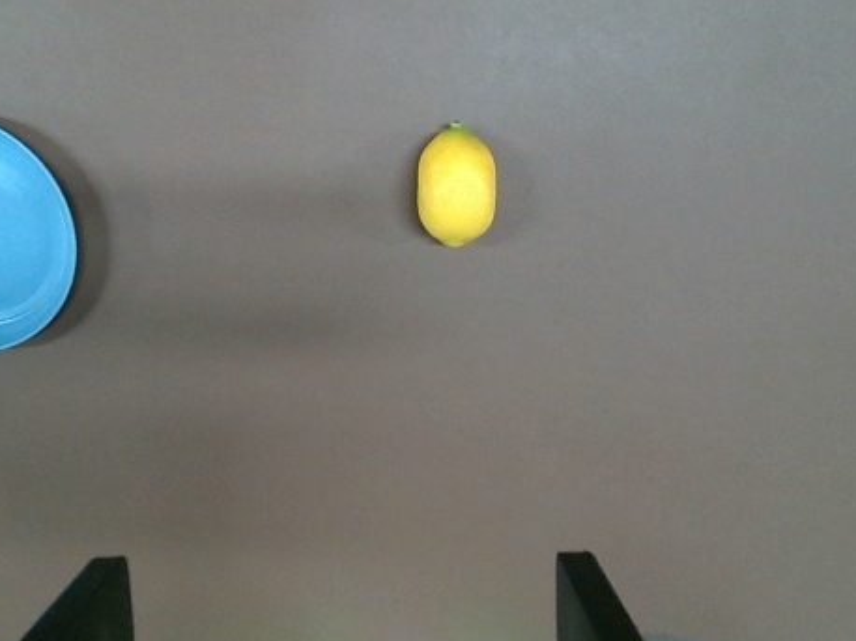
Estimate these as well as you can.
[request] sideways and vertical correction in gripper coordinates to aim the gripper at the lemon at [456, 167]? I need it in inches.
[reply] right by 2.3, up by 4.4
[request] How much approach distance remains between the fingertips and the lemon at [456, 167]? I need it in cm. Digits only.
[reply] 36.5
